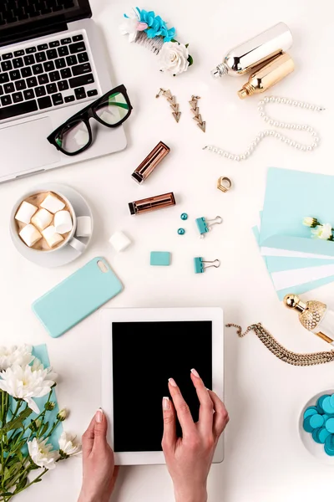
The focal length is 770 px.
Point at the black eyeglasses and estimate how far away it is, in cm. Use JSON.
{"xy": [81, 125], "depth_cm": 122.0}
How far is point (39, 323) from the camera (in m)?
1.226
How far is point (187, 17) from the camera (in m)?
1.263
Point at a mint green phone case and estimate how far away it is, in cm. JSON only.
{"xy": [77, 297], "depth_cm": 122.2}
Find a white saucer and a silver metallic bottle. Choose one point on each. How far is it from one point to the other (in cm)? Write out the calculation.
White saucer: at (67, 249), depth ≈ 121.8 cm
Silver metallic bottle: at (255, 51), depth ≈ 121.7 cm
Gap across the image ≈ 43.1 cm
Depth gap = 121.8 − 121.7 = 0.1 cm
Distance = √(gap across the image² + depth gap²) = √(43.1² + 0.1²) = 43.1 cm
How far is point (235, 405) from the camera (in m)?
1.228
